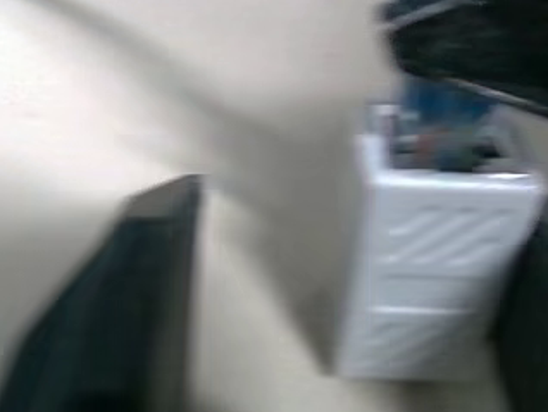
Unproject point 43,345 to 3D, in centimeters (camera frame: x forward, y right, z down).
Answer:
(6.8, -2.3, 1.4)

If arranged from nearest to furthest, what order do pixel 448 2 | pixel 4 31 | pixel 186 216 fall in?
1. pixel 448 2
2. pixel 186 216
3. pixel 4 31

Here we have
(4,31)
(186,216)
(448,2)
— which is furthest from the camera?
(4,31)

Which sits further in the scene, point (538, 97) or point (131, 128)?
point (131, 128)

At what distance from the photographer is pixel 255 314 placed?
0.324 ft

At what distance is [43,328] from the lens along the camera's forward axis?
0.226 feet

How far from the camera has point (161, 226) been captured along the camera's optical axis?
8.5 cm

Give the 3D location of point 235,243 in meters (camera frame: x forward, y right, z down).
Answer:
(0.106, -0.006, 0.006)

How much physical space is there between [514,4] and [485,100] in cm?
1.5

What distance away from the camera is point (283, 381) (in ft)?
0.306

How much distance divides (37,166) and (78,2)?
0.049m

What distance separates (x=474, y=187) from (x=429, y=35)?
0.061 ft

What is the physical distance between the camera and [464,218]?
0.260ft

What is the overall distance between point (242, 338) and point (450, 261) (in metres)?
0.032

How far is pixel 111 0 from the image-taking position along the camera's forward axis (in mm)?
144

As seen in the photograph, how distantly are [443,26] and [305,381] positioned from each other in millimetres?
51

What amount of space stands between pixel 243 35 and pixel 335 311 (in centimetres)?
6.8

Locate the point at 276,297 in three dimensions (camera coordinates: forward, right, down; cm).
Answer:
(10.1, 0.0, 1.3)

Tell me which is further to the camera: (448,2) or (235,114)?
(235,114)

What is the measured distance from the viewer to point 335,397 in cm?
9.3

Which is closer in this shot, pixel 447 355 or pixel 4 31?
pixel 447 355

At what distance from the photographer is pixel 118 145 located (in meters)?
0.117

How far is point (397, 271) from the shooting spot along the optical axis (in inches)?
3.34
